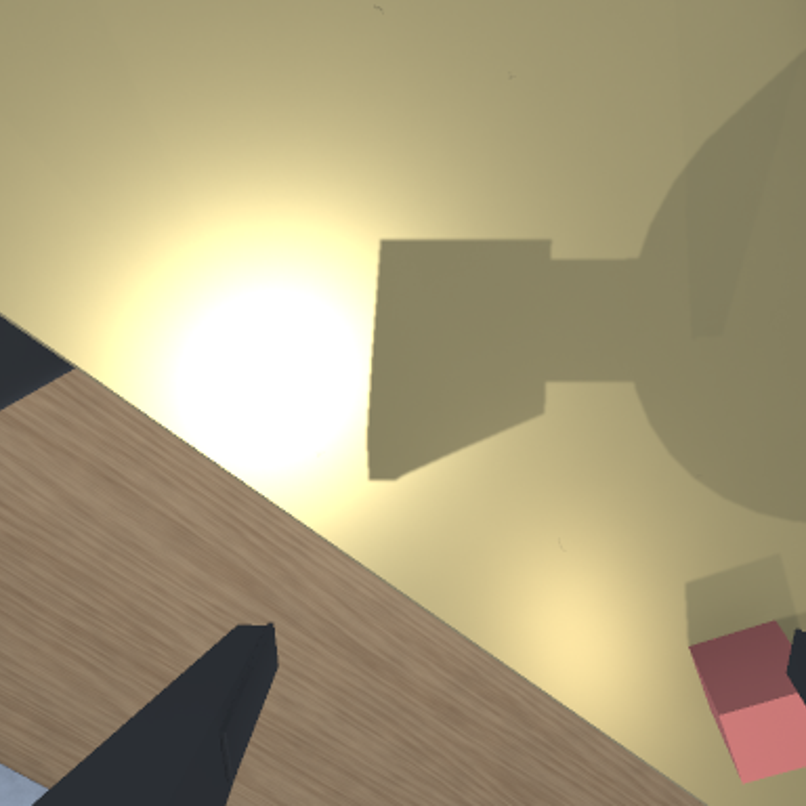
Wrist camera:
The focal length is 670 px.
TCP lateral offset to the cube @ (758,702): 5.5 centimeters to the right
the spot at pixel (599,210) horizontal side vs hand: Right
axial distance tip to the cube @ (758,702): 2.6 centimeters
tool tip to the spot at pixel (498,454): 5.0 centimeters
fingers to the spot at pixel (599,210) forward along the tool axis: 4.6 centimeters
